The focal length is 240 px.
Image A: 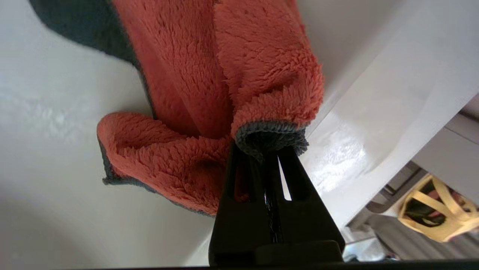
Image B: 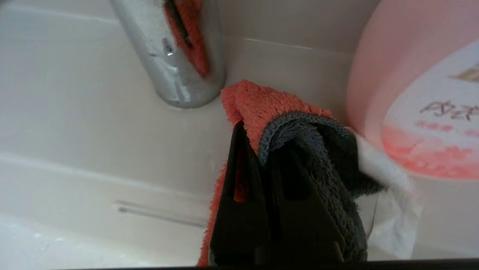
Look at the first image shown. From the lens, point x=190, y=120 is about 155 millimetres away.
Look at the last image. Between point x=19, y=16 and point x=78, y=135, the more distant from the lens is point x=19, y=16.
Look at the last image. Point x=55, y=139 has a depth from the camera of 147 millimetres.
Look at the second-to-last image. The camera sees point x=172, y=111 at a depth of 156 millimetres.
